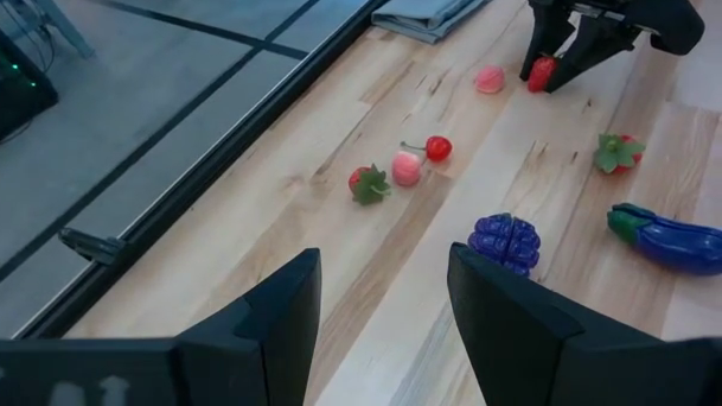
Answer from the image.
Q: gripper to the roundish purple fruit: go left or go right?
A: right
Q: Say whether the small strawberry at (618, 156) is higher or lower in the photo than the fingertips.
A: higher
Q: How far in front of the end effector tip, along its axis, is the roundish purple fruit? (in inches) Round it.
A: 6
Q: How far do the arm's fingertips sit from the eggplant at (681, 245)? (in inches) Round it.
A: 11
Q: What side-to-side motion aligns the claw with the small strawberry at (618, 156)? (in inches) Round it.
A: right by 8
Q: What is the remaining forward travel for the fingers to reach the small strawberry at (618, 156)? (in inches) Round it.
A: 8
